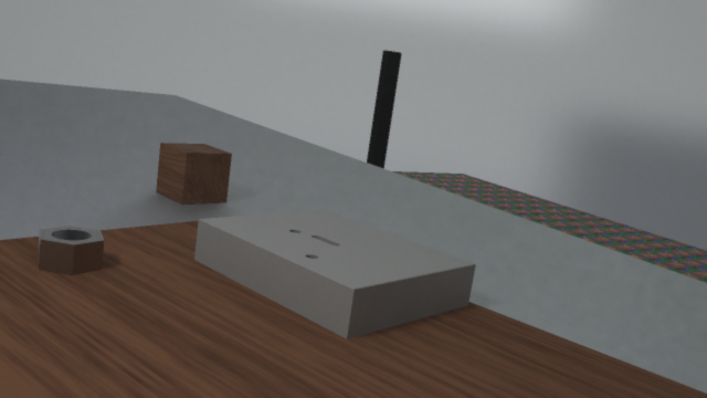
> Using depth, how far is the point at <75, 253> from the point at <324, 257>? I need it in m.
About 0.158 metres.
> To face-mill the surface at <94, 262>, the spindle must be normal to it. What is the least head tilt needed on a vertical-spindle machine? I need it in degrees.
About 90 degrees.
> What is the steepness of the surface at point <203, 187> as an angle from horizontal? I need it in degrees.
About 90 degrees.
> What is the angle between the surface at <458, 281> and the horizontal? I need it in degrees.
About 90 degrees.
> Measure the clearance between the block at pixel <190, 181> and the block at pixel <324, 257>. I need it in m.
About 0.152 metres.
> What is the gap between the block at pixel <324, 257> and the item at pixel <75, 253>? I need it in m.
About 0.066 metres.
